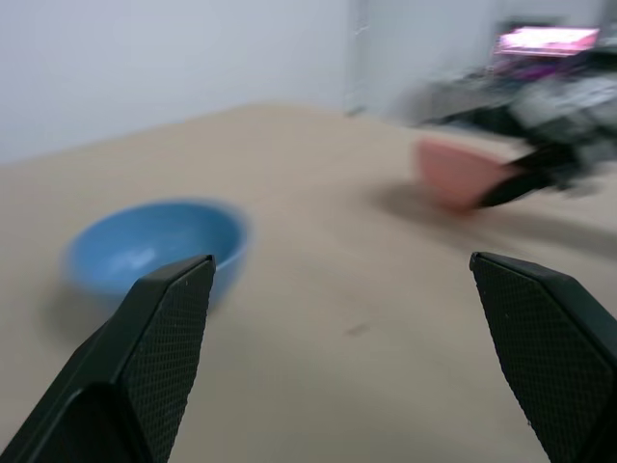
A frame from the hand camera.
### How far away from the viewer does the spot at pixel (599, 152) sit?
about 12.1 inches

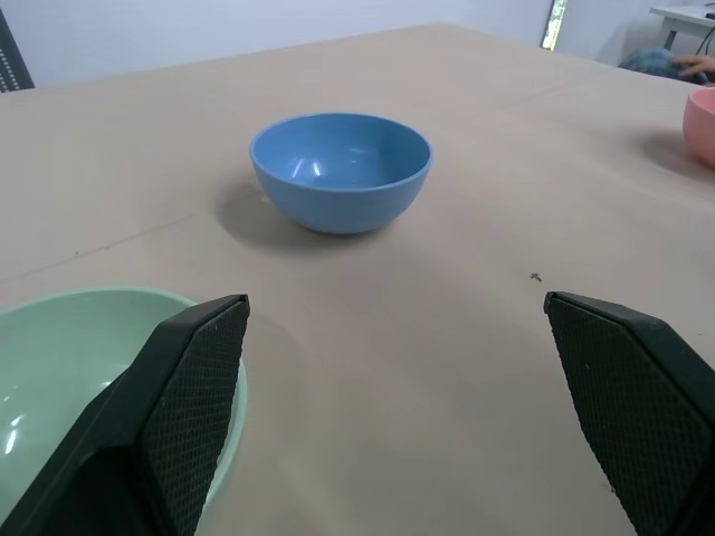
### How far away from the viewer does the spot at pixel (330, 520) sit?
about 6.7 inches

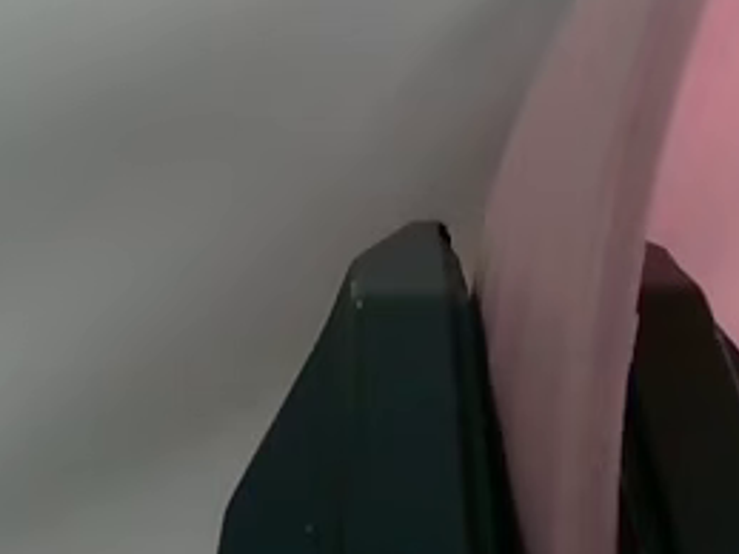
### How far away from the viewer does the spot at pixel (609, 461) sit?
about 2.6 inches

